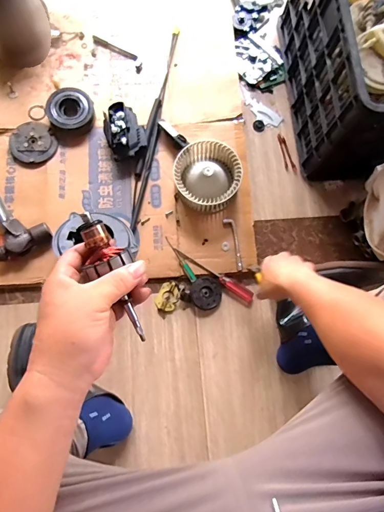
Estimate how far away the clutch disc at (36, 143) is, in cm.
79.2
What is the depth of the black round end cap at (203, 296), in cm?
74.7
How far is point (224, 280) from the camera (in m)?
0.747
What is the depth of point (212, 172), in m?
0.724
